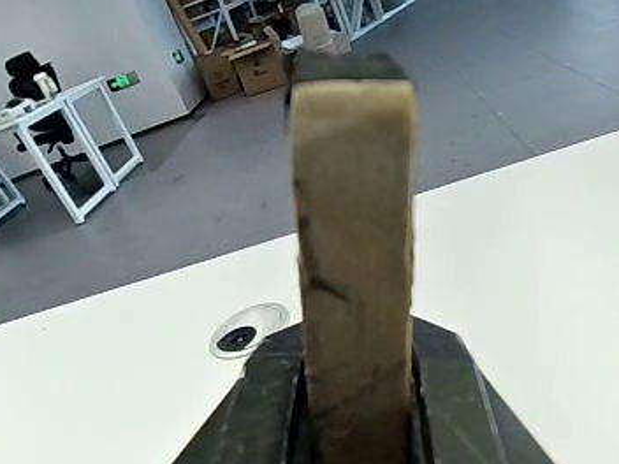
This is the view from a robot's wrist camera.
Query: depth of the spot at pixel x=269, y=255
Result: 18.0 in
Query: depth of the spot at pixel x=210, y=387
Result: 12.9 in
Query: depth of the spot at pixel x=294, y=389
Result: 2.7 in
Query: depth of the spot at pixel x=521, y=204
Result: 14.7 in
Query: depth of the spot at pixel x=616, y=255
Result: 11.3 in
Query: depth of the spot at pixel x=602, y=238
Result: 12.0 in
